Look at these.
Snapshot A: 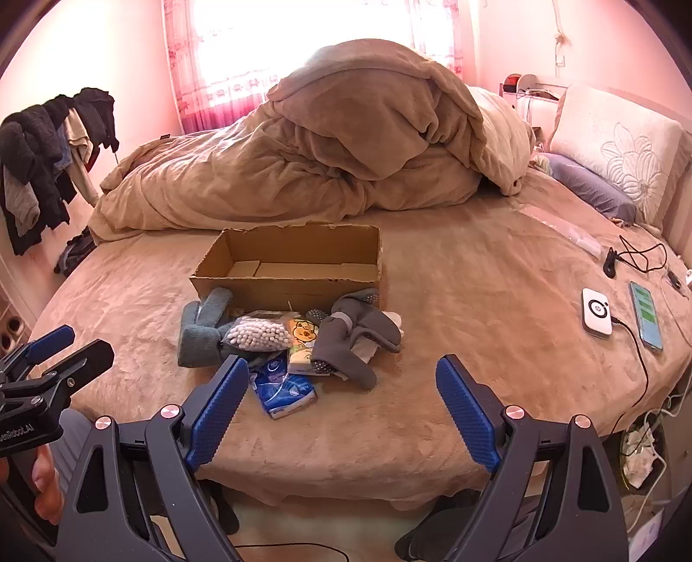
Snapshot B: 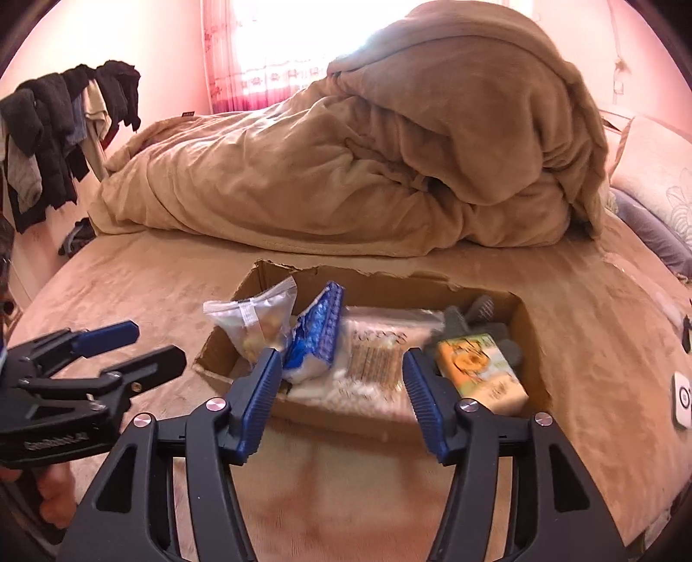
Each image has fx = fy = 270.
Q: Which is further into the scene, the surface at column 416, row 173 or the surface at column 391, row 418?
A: the surface at column 416, row 173
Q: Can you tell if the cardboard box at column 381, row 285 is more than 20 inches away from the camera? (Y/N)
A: N
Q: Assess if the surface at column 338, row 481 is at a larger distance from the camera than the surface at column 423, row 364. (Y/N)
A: Y
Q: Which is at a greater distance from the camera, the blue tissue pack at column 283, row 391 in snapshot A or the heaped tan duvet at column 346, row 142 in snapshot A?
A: the heaped tan duvet
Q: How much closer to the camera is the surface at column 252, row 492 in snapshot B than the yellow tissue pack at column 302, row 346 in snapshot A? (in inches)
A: 4.9 inches
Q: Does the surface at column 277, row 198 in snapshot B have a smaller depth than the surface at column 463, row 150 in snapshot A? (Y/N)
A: Y
